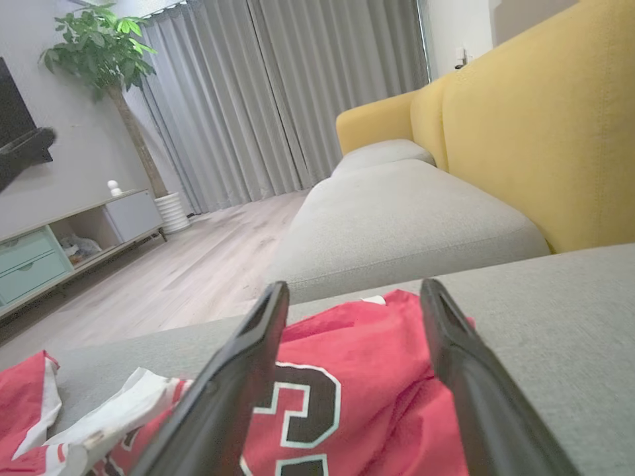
quick check: the point at x=528, y=203 or the point at x=600, y=129 closer to cam?
(1) the point at x=528, y=203
(2) the point at x=600, y=129
(2)
Say the depth of the point at x=211, y=189.
(1) 231 cm
(2) 79 cm
(3) 135 cm
(4) 394 cm
(4)
Camera-to-point at x=188, y=205 range?
(1) 406 cm
(2) 256 cm
(1)
Check whether the point at x=169, y=102 lies at a greater depth than the point at x=46, y=180.
(1) Yes
(2) No
(1)
